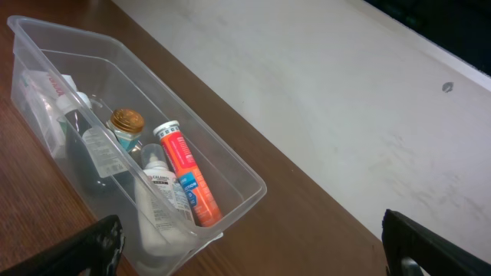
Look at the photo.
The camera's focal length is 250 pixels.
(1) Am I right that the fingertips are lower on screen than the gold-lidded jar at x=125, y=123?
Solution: yes
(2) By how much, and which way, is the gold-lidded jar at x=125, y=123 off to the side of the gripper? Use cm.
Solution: 15.1 cm to the left
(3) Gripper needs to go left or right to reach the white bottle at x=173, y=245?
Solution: left
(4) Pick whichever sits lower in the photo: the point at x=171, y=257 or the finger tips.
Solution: the point at x=171, y=257
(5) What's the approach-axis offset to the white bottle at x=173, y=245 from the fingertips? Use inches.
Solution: ~3.6 in
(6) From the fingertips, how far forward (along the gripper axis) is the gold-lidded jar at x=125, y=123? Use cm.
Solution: ~22.0 cm
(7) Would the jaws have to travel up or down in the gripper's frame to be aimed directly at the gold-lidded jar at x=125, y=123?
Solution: down
